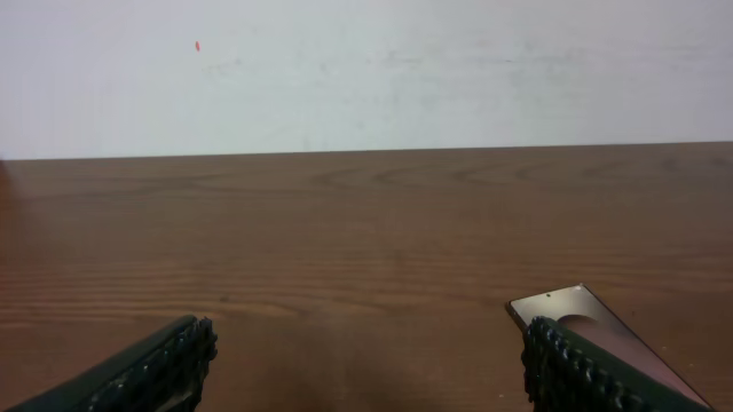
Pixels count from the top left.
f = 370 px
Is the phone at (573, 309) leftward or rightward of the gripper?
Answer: Right for the phone at (573, 309).
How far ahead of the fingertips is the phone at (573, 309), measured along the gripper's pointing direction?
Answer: 170 millimeters from the fingertips.
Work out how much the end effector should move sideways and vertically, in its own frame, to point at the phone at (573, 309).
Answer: Move 171 millimeters to the right and 142 millimeters down.
